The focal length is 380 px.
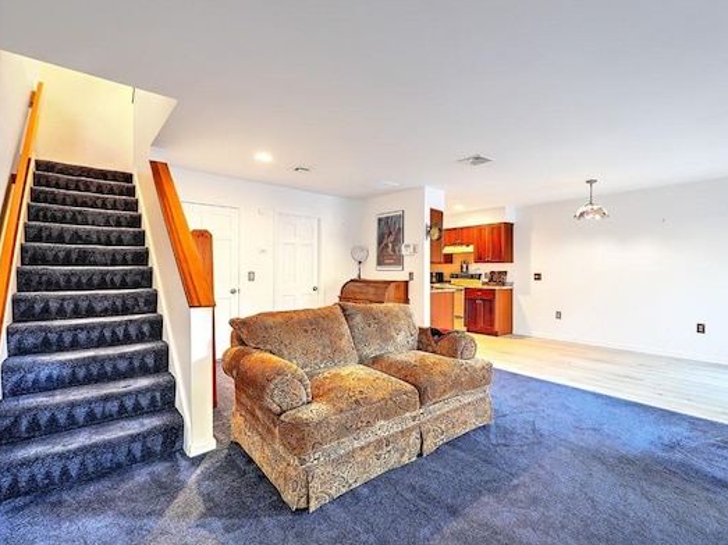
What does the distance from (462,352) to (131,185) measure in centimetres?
383

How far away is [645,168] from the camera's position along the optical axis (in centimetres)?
404

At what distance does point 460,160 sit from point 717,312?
12.8 ft

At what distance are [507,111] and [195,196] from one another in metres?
3.70

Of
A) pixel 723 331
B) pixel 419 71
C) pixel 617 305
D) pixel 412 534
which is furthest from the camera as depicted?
pixel 617 305

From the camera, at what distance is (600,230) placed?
5.62m

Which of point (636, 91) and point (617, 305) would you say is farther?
point (617, 305)

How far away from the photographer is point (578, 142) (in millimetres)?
3214

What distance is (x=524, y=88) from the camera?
89.7 inches

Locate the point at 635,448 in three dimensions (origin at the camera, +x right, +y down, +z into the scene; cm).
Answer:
(184, 119, 244)

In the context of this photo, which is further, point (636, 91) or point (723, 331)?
point (723, 331)

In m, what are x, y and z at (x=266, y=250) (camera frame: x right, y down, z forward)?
(-1.33, -0.30, 5.26)

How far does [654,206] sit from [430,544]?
217 inches

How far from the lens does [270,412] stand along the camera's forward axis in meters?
2.04

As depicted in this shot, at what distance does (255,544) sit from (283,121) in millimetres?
2702

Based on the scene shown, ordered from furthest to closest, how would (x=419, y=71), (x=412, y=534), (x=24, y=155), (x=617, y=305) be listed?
(x=617, y=305) > (x=24, y=155) > (x=419, y=71) > (x=412, y=534)

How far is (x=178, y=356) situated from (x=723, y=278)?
6.08m

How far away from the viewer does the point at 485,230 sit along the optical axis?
6.86 m

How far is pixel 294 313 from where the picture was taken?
281cm

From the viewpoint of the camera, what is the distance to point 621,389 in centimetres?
359

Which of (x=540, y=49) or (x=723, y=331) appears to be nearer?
(x=540, y=49)

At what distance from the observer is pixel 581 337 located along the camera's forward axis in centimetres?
586

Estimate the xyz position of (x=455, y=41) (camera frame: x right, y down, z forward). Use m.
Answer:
(0.46, -1.15, 1.83)
